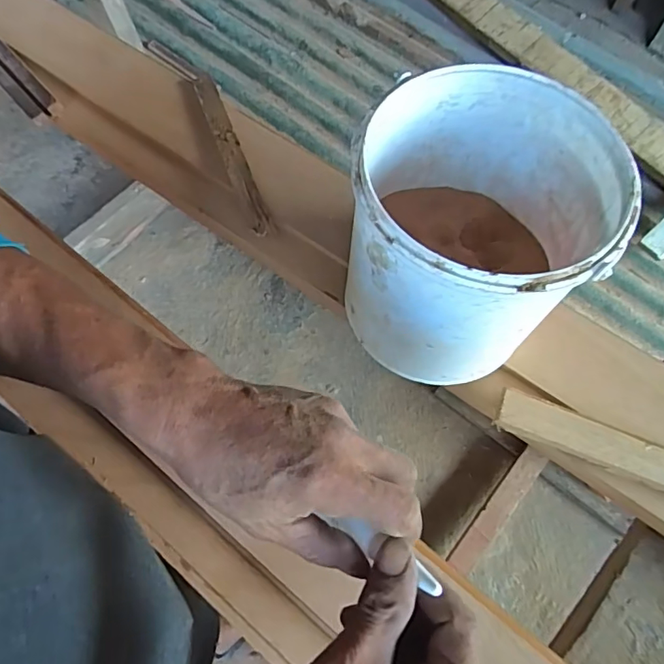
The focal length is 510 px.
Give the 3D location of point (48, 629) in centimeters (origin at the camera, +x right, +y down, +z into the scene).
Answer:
(-13.6, 14.2, 24.4)

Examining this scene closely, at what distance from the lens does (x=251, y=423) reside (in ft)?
0.860

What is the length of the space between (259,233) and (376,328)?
177 mm

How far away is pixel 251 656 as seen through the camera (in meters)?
1.081

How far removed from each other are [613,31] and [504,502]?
202.1 centimetres

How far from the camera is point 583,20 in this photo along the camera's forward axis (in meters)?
2.108

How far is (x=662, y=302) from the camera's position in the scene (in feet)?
4.223

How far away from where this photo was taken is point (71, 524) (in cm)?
29.2

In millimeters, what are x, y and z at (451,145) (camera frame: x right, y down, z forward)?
(100, -156, 426)

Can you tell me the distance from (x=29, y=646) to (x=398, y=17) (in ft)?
5.841

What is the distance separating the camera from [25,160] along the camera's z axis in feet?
5.511

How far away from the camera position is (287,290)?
1.500m

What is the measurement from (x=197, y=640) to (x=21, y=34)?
71.7 cm

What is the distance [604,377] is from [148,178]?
0.524 m

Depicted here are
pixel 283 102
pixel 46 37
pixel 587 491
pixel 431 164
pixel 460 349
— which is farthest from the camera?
pixel 283 102

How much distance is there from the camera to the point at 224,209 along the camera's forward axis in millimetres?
534

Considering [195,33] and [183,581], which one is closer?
[183,581]

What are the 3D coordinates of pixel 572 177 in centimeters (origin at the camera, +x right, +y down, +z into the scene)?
(18.3, -11.8, 38.8)

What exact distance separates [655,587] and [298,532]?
367mm

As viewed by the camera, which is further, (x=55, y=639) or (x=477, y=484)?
(x=477, y=484)

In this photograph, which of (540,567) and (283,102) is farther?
(283,102)

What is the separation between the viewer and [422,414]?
1.379 metres

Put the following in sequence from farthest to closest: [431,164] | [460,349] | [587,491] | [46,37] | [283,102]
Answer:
[283,102] → [587,491] → [46,37] → [431,164] → [460,349]
